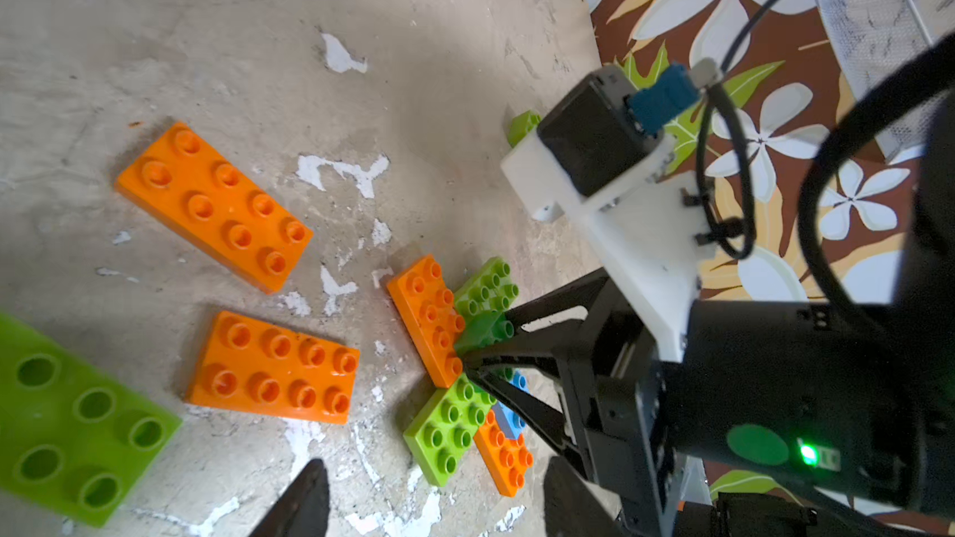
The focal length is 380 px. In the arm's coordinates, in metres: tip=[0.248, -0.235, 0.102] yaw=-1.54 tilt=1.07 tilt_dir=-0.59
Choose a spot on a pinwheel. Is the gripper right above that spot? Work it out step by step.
Pinwheel: at (446, 424)
Spot straight below the gripper: (278, 450)
Error right in the image ~ 0.080 m
Error up in the image ~ 0.007 m
Image right, in the arm's axes = (cos(yaw), sin(yaw)) = (cos(-1.54), sin(-1.54)) = (0.031, -1.000)
Image up, in the arm's axes = (-sin(yaw), cos(yaw)) = (1.000, 0.031)
Move = error right * image right + error up * image up = 0.080 * (0.031, -1.000) + 0.007 * (1.000, 0.031) = (0.009, -0.080) m
Target = tip + move = (0.248, -0.235) + (0.009, -0.080) = (0.257, -0.315) m
Length of the move = sqrt(0.009**2 + (-0.080)**2) = 0.081 m
Lined up (within 0.02 m)? 0.081 >= 0.02, so no
